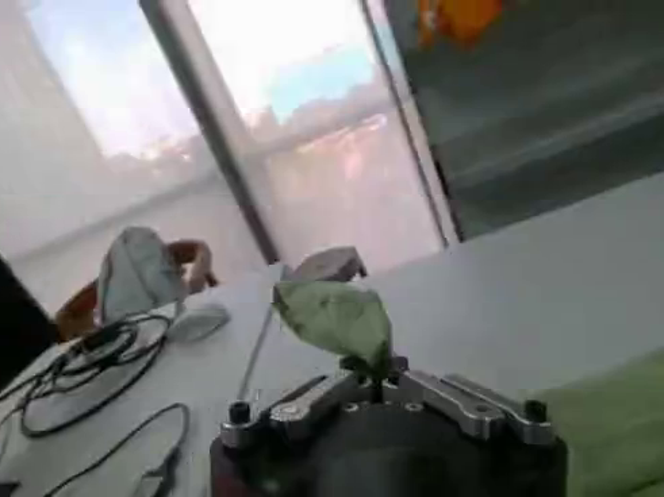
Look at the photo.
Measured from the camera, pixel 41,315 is 697mm away.
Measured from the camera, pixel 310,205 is 1806mm away.
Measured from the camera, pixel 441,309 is 509mm away.
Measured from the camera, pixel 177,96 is 1697mm away.
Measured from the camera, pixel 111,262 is 1558mm away.
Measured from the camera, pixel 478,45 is 1351mm away.
